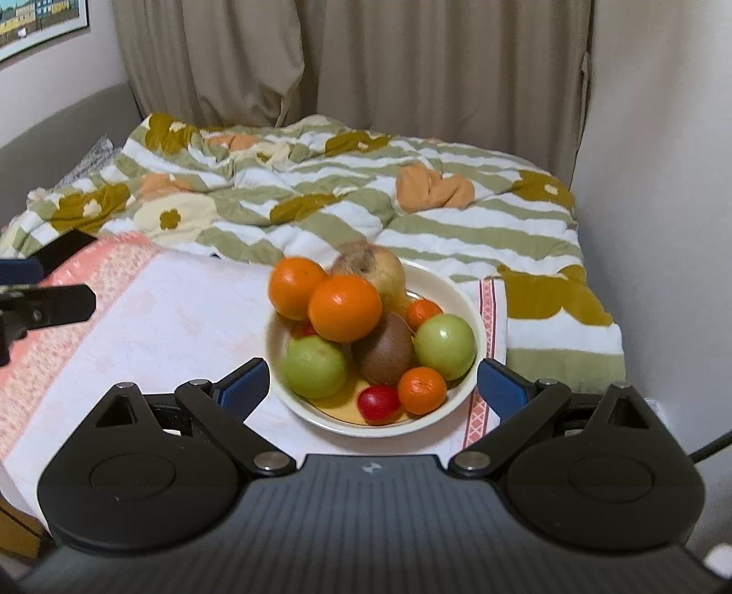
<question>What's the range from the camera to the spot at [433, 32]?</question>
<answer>I'd say 101.0 centimeters.</answer>
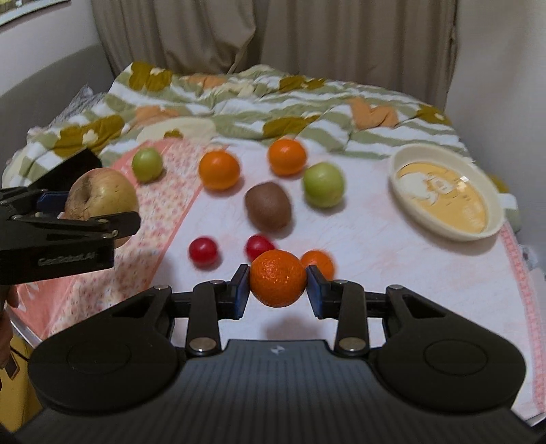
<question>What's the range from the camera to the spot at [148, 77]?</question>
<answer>I'd say 95.2 centimeters.</answer>
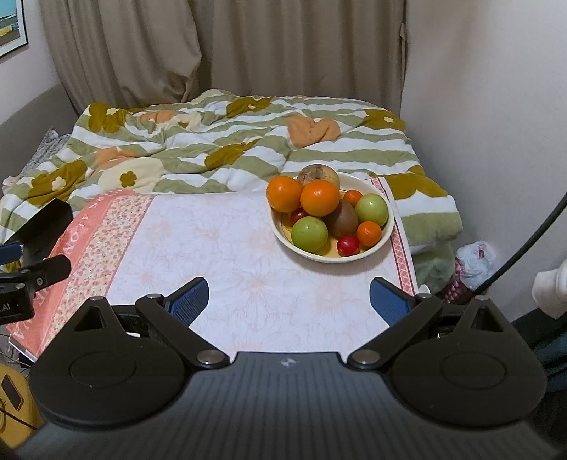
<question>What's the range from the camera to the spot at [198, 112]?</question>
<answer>I'd say 113.6 centimeters.</answer>
